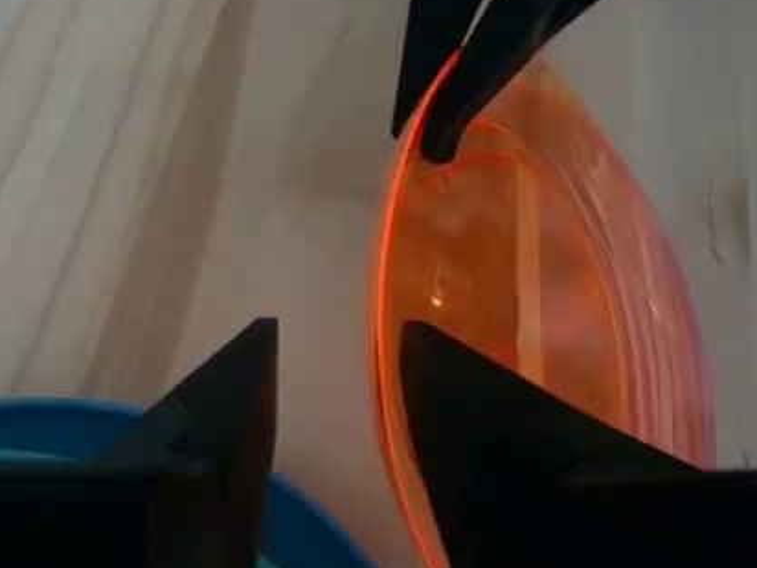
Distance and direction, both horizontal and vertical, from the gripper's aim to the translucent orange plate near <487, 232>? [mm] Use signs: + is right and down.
[40, -7]
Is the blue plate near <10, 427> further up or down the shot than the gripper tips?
down
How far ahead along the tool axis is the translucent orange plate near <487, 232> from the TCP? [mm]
50
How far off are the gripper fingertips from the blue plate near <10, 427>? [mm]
120
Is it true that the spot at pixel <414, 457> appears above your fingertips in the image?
no
